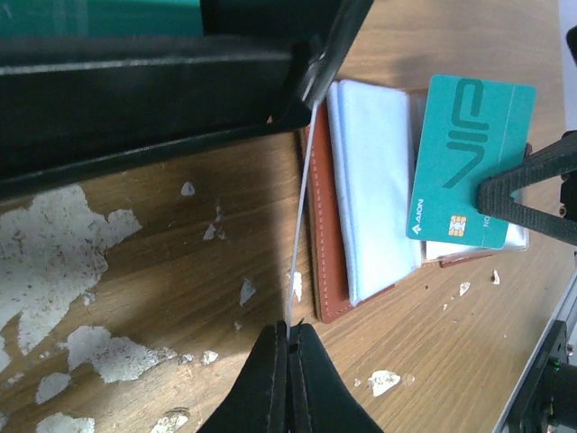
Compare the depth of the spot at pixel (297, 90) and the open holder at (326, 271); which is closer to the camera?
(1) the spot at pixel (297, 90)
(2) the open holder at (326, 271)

(1) the spot at pixel (297, 90)

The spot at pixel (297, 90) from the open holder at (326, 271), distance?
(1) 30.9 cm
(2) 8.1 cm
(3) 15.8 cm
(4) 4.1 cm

(2) 8.1 cm

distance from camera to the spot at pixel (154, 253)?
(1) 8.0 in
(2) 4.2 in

(2) 4.2 in

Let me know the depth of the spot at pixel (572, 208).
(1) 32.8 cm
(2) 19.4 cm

(2) 19.4 cm

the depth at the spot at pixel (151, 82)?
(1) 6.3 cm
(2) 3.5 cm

(1) 6.3 cm

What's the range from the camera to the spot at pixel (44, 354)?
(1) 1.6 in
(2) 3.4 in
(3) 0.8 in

(2) 3.4 in

